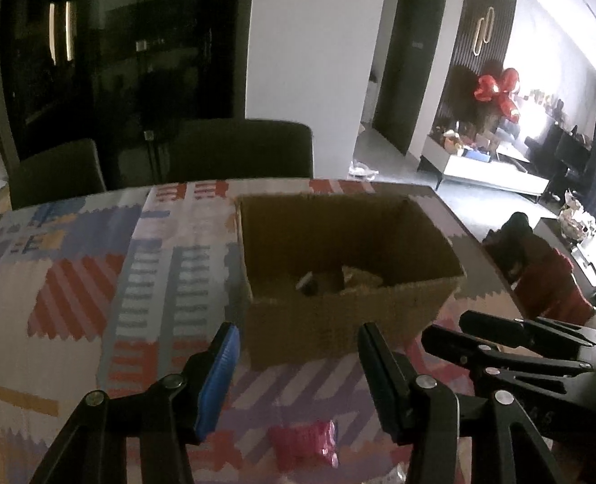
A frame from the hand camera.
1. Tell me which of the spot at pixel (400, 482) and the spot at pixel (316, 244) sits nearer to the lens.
spot at pixel (400, 482)
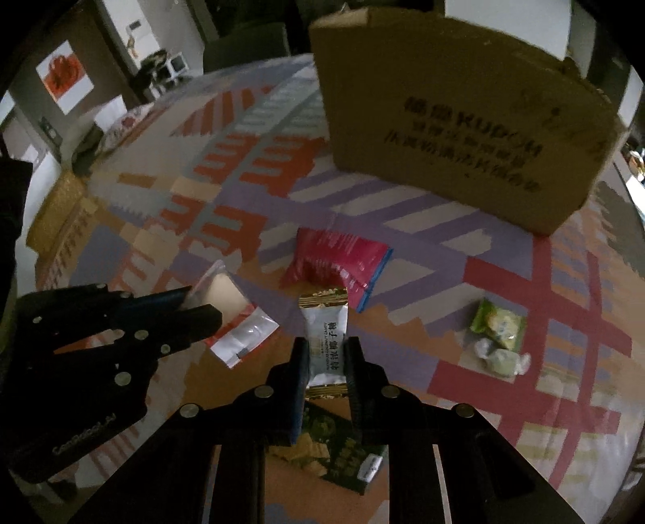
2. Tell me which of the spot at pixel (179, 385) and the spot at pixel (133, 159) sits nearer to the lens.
spot at pixel (179, 385)
